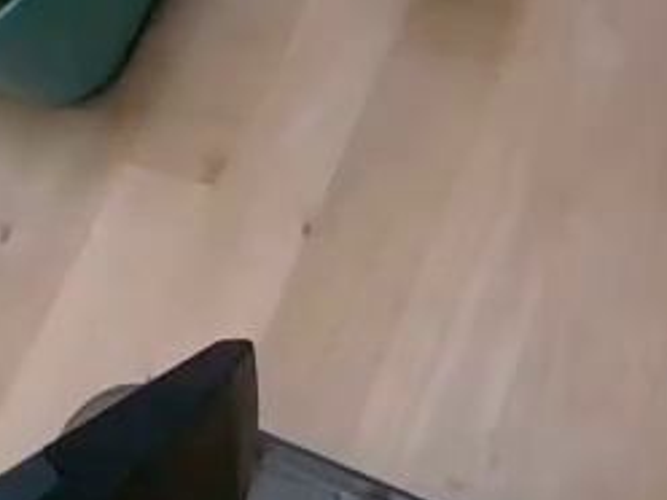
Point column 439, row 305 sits 0.319 m from the camera.
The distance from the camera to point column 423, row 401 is 0.309 m.
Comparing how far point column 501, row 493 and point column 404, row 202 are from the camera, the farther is point column 404, row 202.
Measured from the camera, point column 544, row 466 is 0.290 m away.
